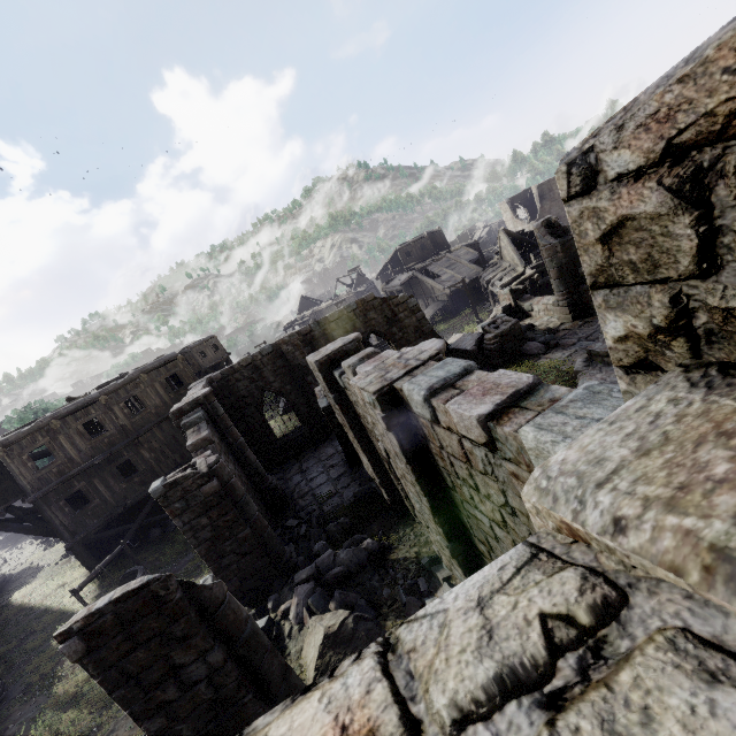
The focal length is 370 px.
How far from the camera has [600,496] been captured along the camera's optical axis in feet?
2.81

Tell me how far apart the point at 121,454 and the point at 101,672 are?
17.9 meters

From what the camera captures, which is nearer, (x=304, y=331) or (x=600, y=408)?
(x=600, y=408)

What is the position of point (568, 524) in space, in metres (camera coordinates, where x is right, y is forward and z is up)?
(0.49, 0.90, -0.38)

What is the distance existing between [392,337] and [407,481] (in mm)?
15535

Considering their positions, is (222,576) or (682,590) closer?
(682,590)

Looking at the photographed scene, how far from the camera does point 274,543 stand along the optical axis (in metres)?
10.5

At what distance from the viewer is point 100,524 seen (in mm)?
18688

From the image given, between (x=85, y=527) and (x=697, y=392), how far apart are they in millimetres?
24264

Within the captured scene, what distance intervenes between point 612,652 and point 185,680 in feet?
21.7

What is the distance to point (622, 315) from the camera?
1.30 metres

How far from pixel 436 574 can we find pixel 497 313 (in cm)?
1933

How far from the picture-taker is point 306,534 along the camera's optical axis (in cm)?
1265

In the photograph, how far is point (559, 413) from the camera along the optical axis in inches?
114

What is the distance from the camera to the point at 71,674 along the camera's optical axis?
10.9 meters

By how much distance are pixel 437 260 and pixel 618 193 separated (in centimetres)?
4500

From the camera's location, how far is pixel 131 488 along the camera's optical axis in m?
19.8

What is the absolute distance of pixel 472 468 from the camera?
445cm

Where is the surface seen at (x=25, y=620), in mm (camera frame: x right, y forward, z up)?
(-15601, 16781, -11511)

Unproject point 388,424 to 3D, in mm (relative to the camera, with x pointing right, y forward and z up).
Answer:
(307, 5613, -868)

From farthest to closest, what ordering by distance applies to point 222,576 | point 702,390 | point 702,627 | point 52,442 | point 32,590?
point 32,590 > point 52,442 > point 222,576 > point 702,390 > point 702,627

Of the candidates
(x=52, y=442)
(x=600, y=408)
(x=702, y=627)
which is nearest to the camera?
(x=702, y=627)
